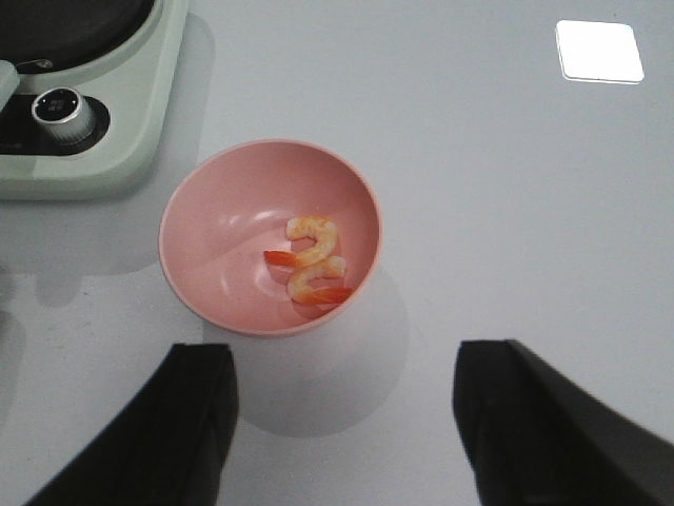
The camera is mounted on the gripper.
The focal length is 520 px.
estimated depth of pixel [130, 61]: 37.8 cm
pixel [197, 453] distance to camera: 8.4 cm
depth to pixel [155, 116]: 36.5 cm
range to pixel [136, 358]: 33.9 cm
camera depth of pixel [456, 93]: 44.7 cm
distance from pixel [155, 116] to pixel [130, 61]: 5.0 cm
